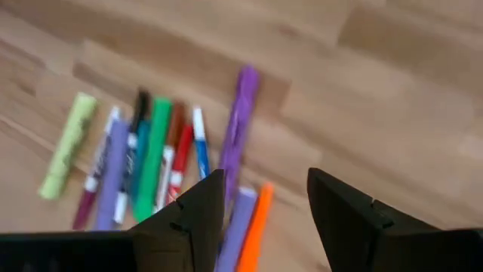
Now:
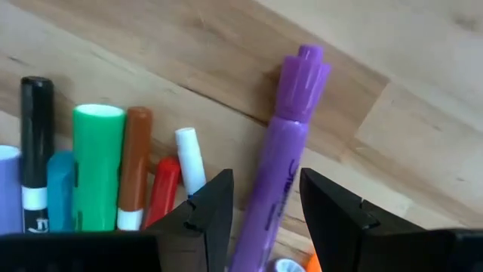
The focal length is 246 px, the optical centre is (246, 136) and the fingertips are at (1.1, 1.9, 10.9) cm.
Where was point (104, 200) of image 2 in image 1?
[158, 143]
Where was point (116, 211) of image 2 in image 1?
[162, 146]
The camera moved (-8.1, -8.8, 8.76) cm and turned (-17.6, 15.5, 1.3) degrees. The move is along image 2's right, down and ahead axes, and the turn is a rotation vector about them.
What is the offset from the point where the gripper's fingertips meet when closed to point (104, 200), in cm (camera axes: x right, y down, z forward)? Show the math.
Match in image 1: (158, 143)
Lens distortion: small
Without the rotation = (158, 143) rotated by (17.6, -15.5, -1.3) degrees = (65, 63)
Parallax in y = 63 - 200 = -137 px
Pixels from centre = 63 - 136 = -73 px
Depth = (focal length * move down - pixels from centre * move ahead) / parallax = (246 * (-8.8) - (-73) * 8.76) / (-137) = (-2164.8 - (-639.48)) / (-137) = -1525.32 / (-137) = 11.1 cm
Right of the camera = (x - centre x) * depth / focal length = (104 - 246) * 11.1 / 246 = -6.4 cm
Down from the camera = (y - centre y) * depth / focal length = (200 - 136) * 11.1 / 246 = 2.9 cm
From the fingertips = (right, down, depth) - fingertips = (-6.4, 2.9, 11.1) - (1.1, 1.9, 10.9) = (-7.5, 1.0, 0.2) cm
Would closing now pinch that exact spot? no
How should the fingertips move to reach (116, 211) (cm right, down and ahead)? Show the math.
Match in image 1: (162, 146)
Lens distortion: small
Without the rotation = (162, 146) rotated by (17.6, -15.5, -1.3) degrees = (72, 67)
Parallax in y = 67 - 211 = -144 px
Pixels from centre = 67 - 136 = -69 px
Depth = (focal length * move down - pixels from centre * move ahead) / parallax = (246 * (-8.8) - (-69) * 8.76) / (-144) = (-2164.8 - (-604.44)) / (-144) = -1560.36 / (-144) = 10.8 cm
Right of the camera = (x - centre x) * depth / focal length = (116 - 246) * 10.8 / 246 = -5.7 cm
Down from the camera = (y - centre y) * depth / focal length = (211 - 136) * 10.8 / 246 = 3.3 cm
From the fingertips = (right, down, depth) - fingertips = (-5.7, 3.3, 10.8) - (1.1, 1.9, 10.9) = (-6.8, 1.4, -0.1) cm
Would closing now pinch that exact spot? no
